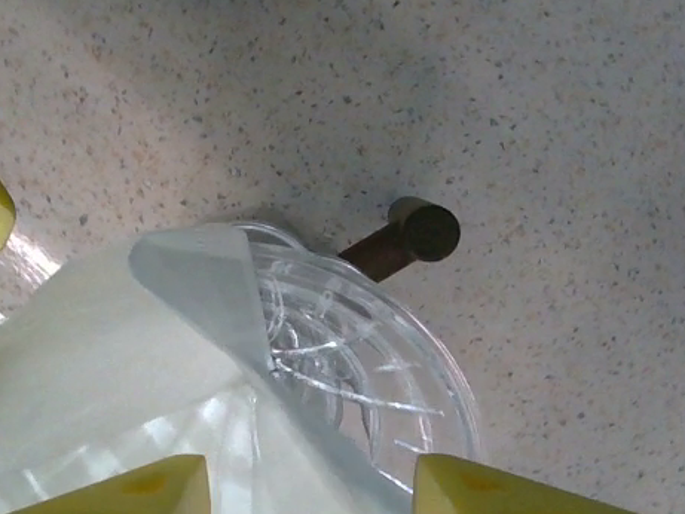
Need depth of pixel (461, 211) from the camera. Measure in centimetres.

29.0 cm.

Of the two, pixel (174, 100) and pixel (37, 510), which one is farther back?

Pixel (174, 100).

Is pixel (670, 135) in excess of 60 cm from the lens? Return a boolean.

False

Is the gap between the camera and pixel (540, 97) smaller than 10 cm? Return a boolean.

False

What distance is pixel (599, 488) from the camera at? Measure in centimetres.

32.3 cm.

